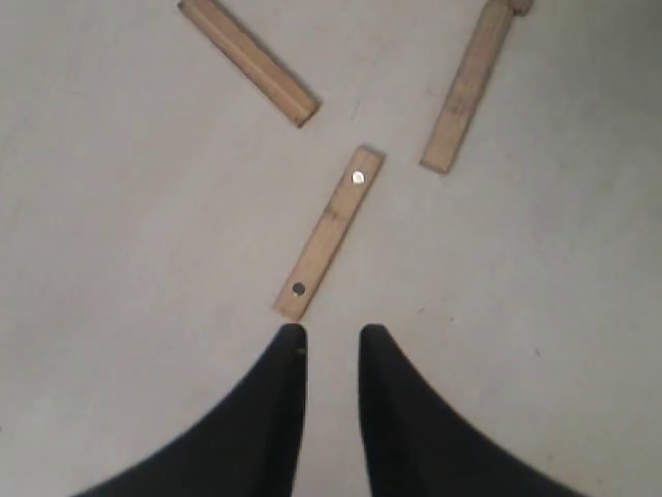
Q: Point to the dotted stick. Write "none" for anything that's not in the picture.
A: [329, 233]
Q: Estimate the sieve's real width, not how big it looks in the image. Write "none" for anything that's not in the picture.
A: none
